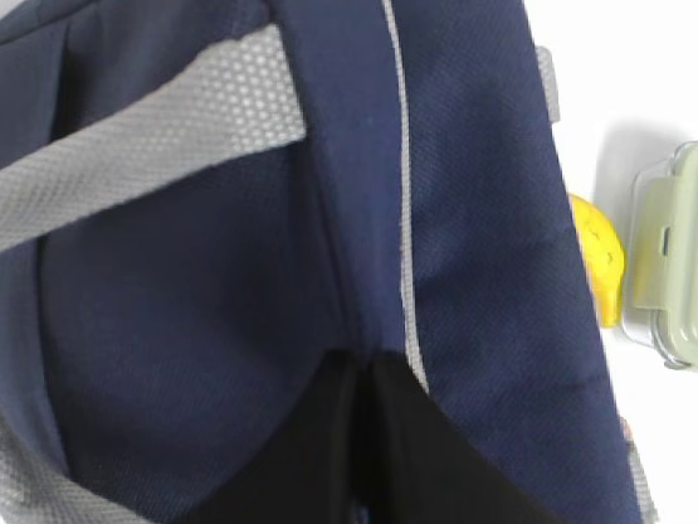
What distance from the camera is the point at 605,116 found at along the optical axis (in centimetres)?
41.5

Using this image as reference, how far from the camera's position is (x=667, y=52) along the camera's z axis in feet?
1.429

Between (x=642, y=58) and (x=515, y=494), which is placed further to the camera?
(x=642, y=58)

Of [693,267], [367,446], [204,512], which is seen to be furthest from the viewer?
[693,267]

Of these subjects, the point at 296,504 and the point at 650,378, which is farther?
the point at 650,378

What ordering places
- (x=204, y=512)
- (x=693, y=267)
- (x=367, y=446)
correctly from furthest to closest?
(x=693, y=267), (x=367, y=446), (x=204, y=512)

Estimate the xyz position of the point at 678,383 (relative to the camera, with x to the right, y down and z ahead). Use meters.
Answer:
(0.229, 0.084, 0.433)

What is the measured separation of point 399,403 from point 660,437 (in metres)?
0.402

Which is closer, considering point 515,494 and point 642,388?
point 515,494

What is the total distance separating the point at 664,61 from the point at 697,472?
11.40 inches

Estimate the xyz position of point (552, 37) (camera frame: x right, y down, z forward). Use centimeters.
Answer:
(13.3, -14.6, 40.2)

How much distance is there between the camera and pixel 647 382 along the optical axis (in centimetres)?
42.3

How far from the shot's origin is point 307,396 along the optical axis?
97 millimetres

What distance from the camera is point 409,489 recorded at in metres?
0.072

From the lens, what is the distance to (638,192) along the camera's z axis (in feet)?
1.330

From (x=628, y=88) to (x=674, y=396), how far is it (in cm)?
21.4

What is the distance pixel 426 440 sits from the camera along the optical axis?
3.34 inches

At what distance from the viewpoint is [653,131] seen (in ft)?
1.406

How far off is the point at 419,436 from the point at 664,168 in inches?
14.30

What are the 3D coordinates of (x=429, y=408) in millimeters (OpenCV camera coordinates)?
(12, 22, 94)

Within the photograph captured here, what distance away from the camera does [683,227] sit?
0.364 m

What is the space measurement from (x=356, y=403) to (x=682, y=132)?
0.427 meters
